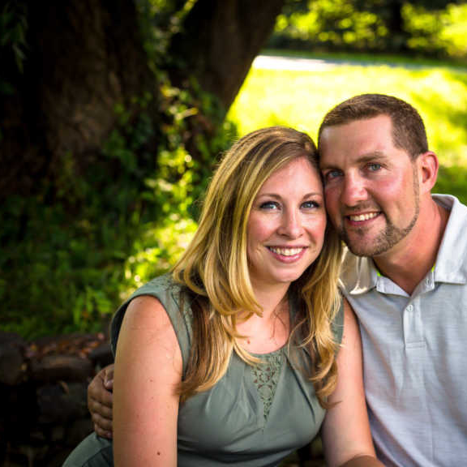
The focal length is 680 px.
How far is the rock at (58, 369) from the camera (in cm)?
358.8
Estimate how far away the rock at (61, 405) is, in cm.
357.6
